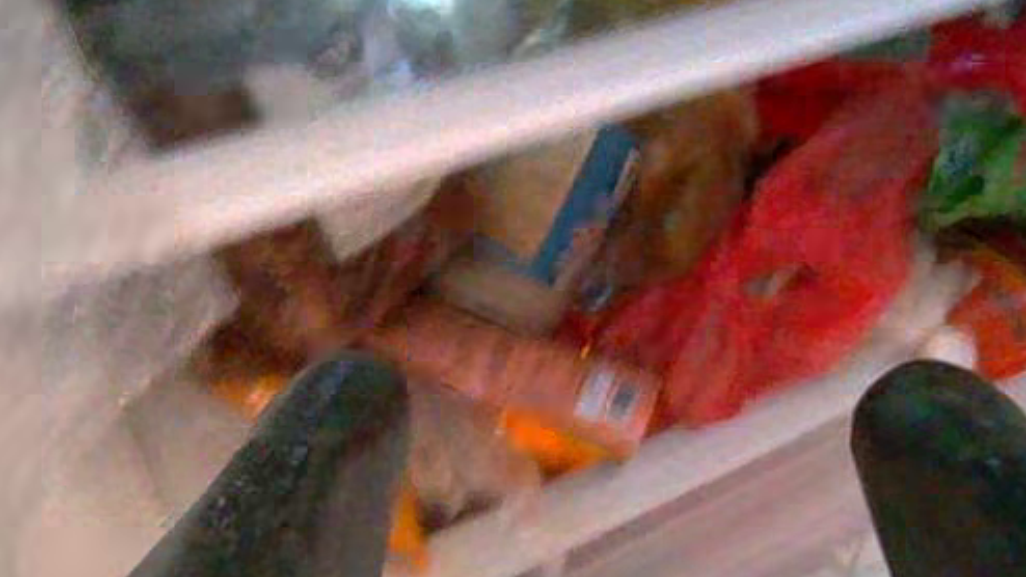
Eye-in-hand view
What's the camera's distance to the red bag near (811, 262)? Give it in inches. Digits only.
15.2
